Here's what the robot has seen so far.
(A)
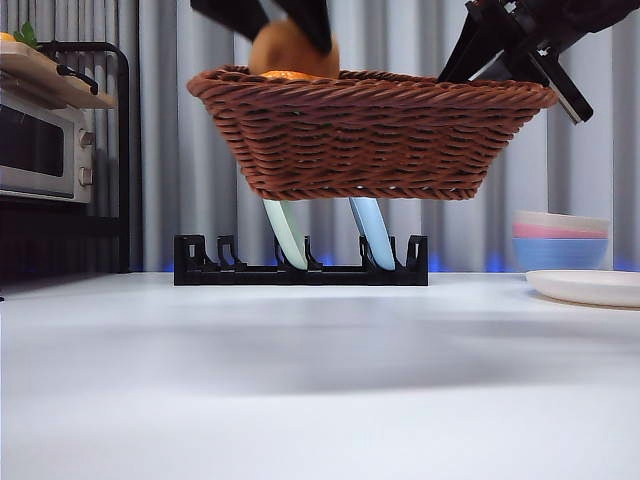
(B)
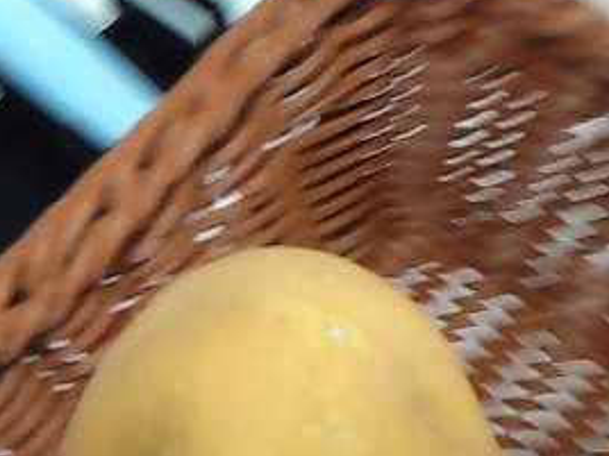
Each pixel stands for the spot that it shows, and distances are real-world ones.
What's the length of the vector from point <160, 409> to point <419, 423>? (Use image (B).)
approx. 2.7 cm

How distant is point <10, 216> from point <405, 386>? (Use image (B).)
approx. 44.1 cm

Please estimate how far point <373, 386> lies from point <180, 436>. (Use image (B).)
approx. 2.1 cm

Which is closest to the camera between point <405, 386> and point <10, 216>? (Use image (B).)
point <405, 386>

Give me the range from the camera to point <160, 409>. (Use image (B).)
approx. 10.7 cm

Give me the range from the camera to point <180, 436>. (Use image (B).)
approx. 10.4 cm

